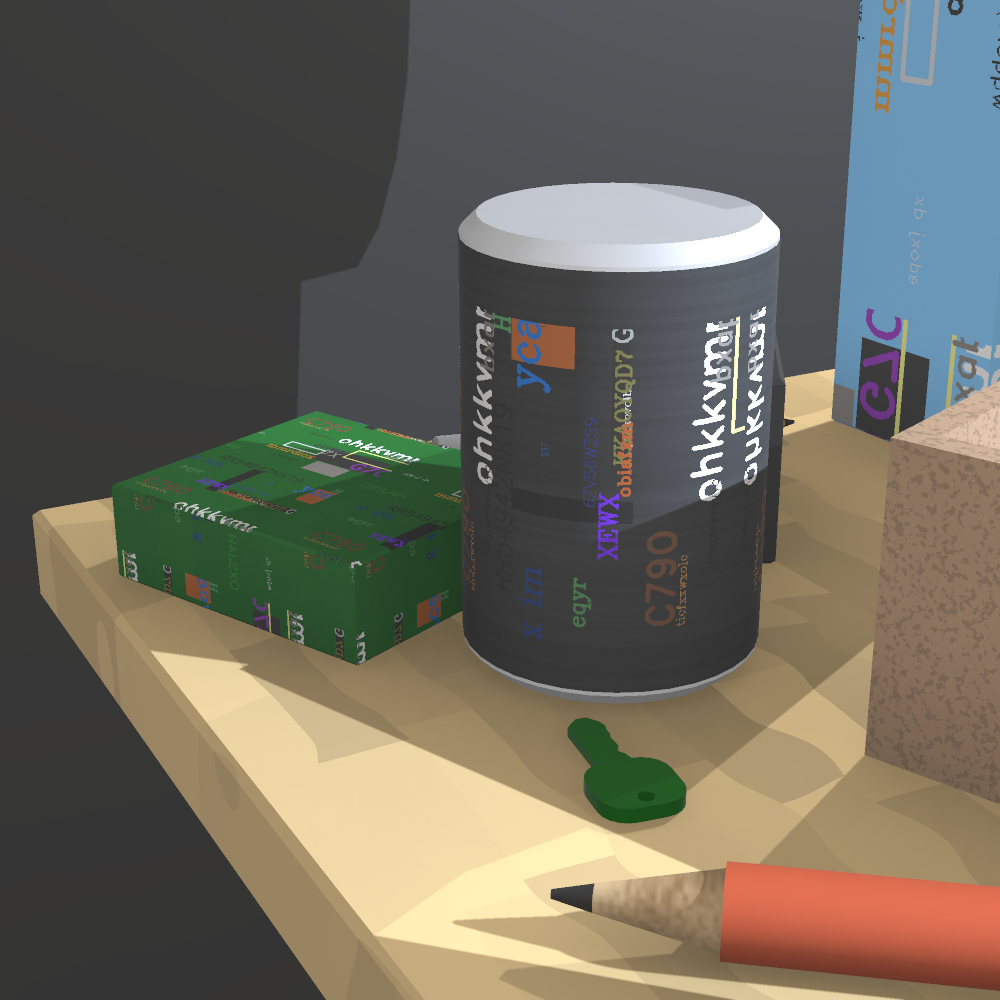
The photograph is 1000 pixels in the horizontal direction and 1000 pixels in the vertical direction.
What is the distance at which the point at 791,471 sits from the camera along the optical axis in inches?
22.14

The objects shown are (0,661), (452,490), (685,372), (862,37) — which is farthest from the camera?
(0,661)

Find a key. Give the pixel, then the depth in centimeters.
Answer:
(625, 778), 37.9 centimeters

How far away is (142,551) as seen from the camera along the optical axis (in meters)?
0.477

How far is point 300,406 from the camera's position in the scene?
86.4 centimetres

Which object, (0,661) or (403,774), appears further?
(0,661)

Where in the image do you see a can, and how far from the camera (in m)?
(615, 435), 0.389 m

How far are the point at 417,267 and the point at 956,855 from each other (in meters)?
0.560

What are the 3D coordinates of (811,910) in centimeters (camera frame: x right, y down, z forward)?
(5.5, 7.3, 31.3)

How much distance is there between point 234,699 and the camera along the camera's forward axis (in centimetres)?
42.1

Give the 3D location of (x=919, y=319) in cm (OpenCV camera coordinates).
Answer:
(13.3, -5.7, 56.4)

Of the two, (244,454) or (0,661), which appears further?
(0,661)

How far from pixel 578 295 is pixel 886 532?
82 millimetres

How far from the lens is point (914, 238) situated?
0.559 metres

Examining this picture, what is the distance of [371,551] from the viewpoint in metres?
0.433

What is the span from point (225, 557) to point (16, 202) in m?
0.370

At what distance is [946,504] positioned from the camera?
0.364 m

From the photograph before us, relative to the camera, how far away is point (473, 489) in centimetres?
41.7

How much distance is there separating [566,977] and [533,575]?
11.1 cm
